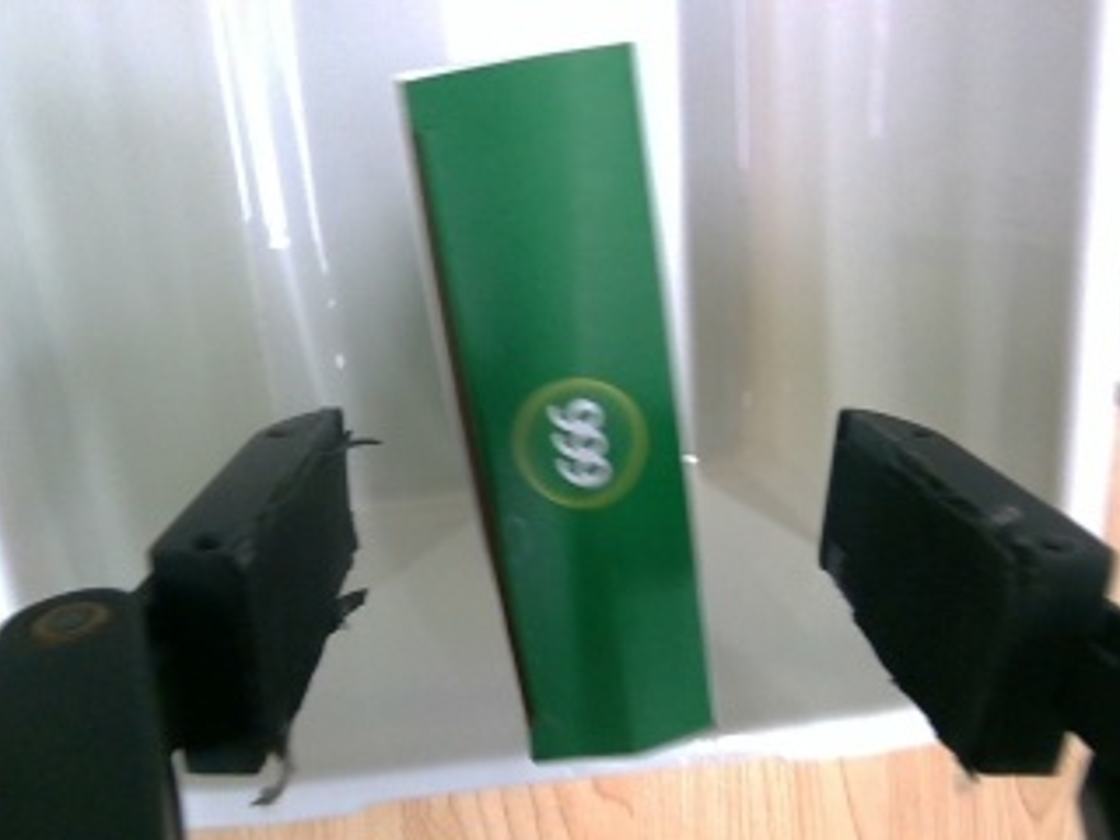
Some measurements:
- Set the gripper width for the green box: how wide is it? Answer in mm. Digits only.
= 27
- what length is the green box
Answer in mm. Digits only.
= 92
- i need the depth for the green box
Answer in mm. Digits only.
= 91
